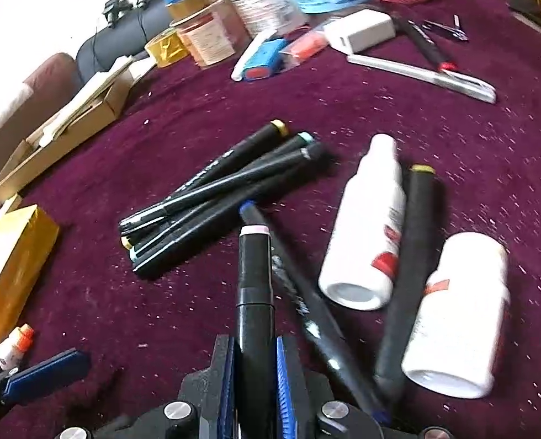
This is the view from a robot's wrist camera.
Along the optical axis, pixel (13, 251) lies beyond pixel (151, 238) by 0.05 m.
Along the optical axis, pixel (218, 186) lies beyond pixel (272, 336) by 0.10 m.
Along the optical axis, pixel (484, 71) lies beyond pixel (410, 346) by 0.11 m.
In this image, the depth of pixel (349, 406) is roughly 0.08 m.
